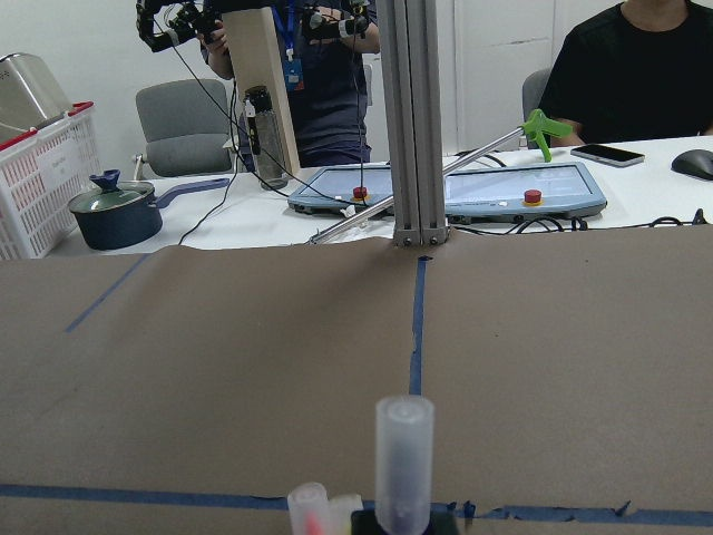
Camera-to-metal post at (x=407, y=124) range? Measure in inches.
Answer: 23.0 inches
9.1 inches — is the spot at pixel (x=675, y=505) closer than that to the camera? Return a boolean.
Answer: False
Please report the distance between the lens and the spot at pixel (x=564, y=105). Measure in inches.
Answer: 55.8 inches
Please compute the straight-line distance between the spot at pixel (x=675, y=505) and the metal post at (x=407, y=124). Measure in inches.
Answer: 17.0 inches
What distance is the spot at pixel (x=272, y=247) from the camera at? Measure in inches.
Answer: 28.1 inches
